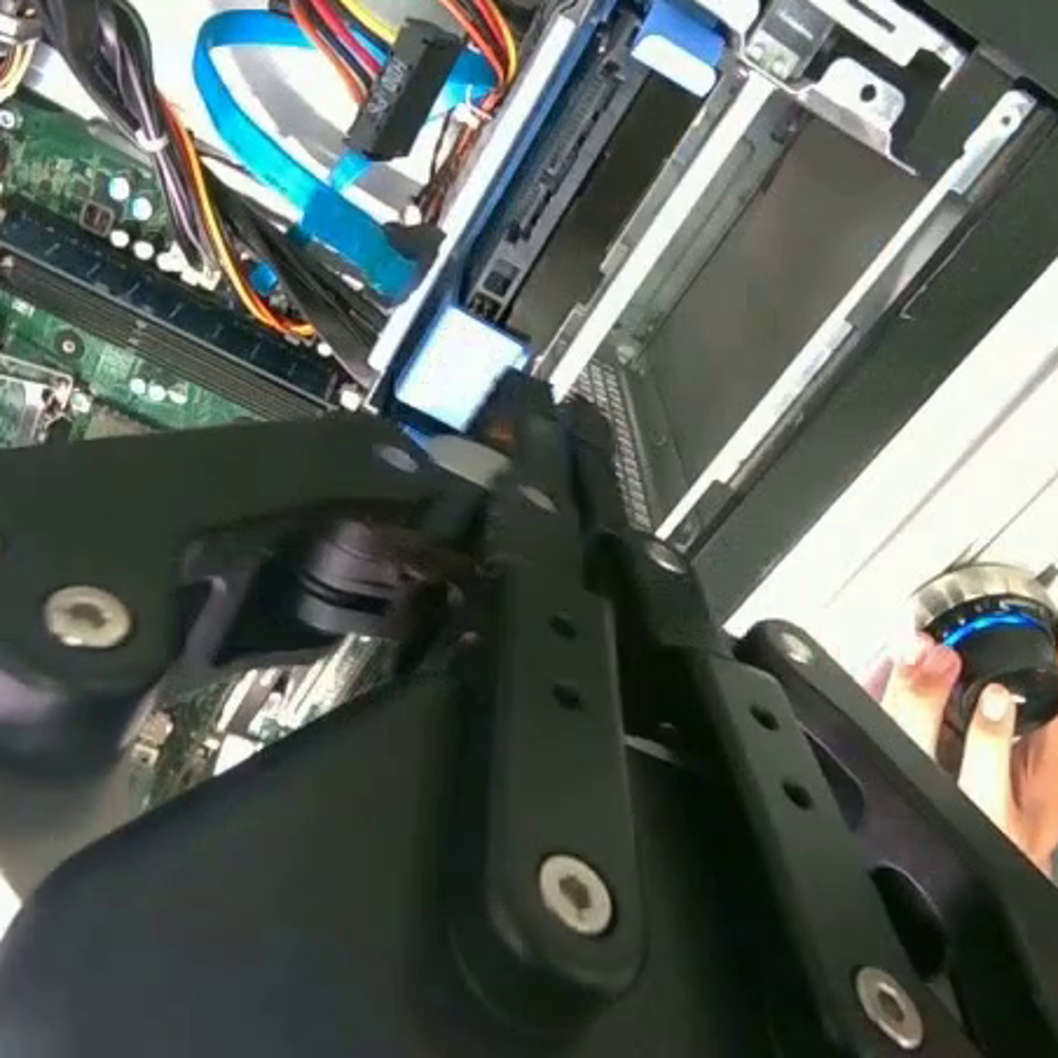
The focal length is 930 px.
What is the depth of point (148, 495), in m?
0.085
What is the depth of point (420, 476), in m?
0.114
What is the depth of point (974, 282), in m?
0.180
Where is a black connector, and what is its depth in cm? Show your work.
Pixel: (399, 104)
Edge pixels: (371, 158), (437, 26)
Size in the image = √((437 - 371)² + (158 - 26)²) = 148 px
True size ≈ 2.5 cm
Depth = focal length × true size / size in the image = 930 × 2.5 / 148 = 15.7 cm
